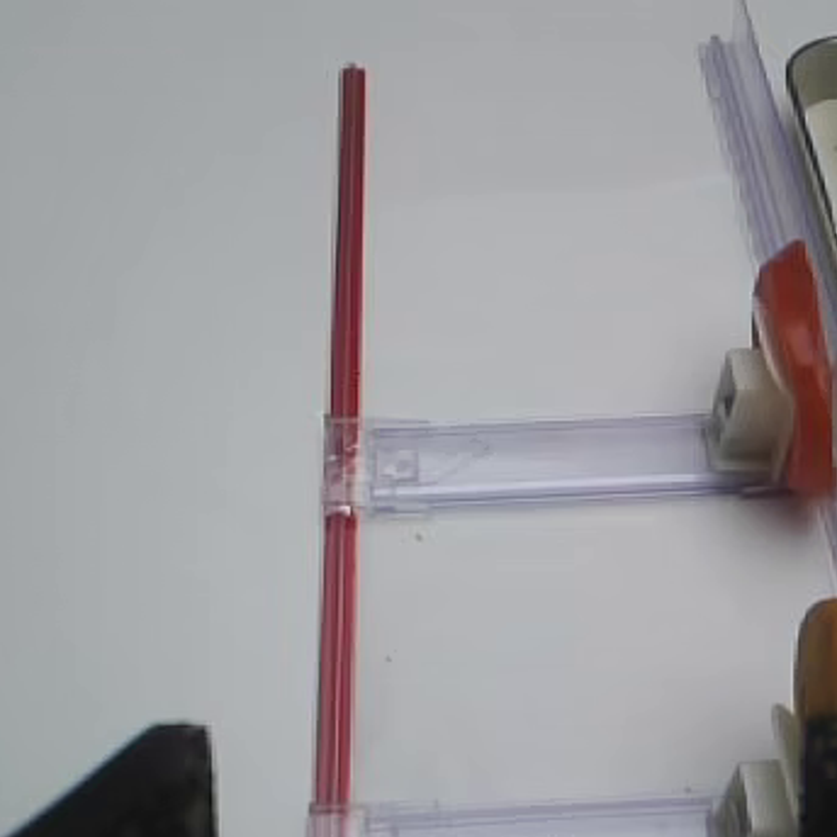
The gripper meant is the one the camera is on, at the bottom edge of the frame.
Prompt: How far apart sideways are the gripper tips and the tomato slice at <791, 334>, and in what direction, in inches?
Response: right by 4

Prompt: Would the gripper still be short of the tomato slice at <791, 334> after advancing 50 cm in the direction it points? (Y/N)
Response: N.

